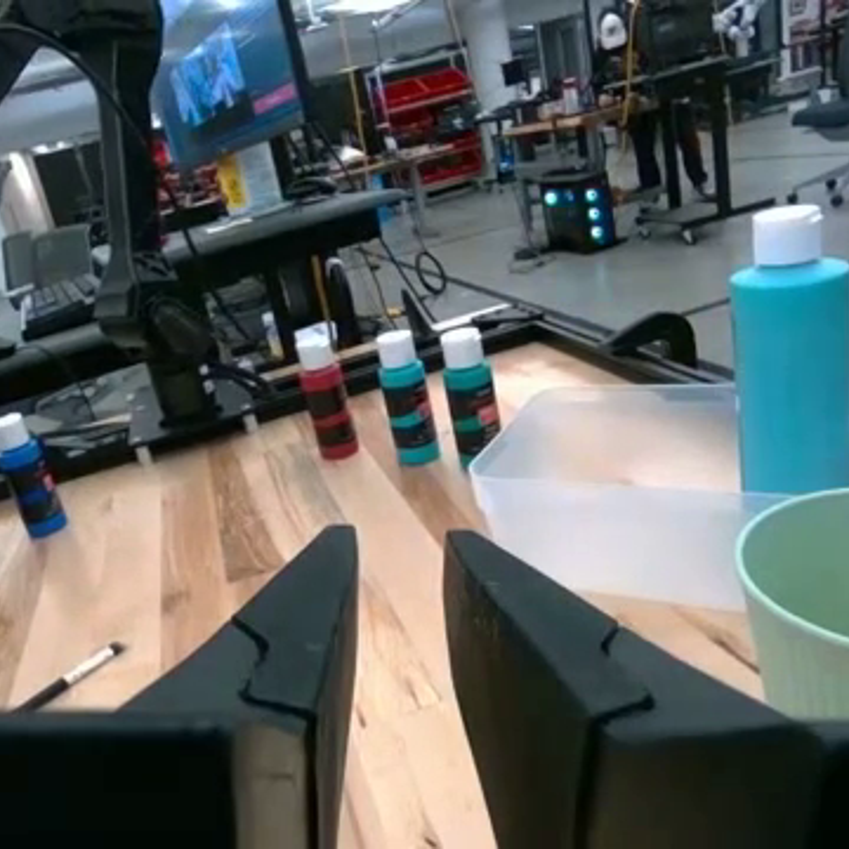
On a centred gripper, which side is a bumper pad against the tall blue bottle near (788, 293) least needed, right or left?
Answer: left
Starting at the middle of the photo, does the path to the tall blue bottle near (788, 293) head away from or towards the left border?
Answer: away from
